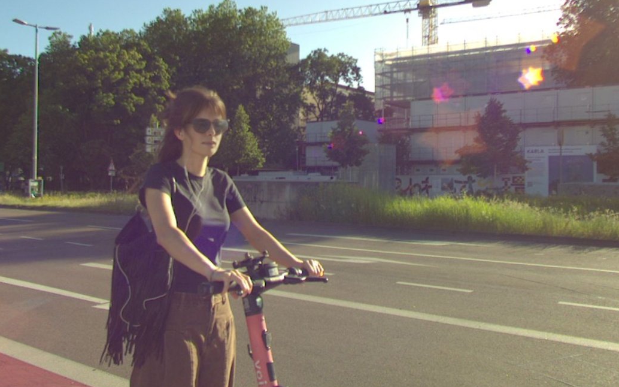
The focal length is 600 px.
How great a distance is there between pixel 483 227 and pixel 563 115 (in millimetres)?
38235

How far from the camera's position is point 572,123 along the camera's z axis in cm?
4721

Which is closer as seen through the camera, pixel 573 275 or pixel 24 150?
pixel 573 275

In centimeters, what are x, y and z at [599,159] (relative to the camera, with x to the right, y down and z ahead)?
(1999, -239, 4280)

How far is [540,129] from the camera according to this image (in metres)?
48.5

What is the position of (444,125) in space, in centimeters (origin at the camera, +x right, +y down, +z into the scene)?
(1169, -584, 5293)

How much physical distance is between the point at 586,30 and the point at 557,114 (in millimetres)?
11658

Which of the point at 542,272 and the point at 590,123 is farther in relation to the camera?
the point at 590,123

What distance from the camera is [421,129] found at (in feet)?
177

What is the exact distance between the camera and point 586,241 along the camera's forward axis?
11.9 metres

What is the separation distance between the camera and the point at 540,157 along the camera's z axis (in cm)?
4691

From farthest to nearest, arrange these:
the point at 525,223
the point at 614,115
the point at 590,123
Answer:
the point at 590,123 → the point at 614,115 → the point at 525,223

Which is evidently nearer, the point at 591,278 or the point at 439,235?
the point at 591,278

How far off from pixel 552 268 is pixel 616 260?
147 cm

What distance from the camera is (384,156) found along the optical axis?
151 ft

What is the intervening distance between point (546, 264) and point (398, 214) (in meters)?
5.29

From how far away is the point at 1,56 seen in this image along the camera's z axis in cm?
7376

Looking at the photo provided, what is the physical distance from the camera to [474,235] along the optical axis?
518 inches

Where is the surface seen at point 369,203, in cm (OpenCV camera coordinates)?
(151, 23, 1537)

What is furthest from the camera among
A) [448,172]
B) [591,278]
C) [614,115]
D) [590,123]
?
[448,172]

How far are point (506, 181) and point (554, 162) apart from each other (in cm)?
389

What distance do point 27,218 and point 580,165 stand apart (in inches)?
1528

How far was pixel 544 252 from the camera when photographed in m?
10.8
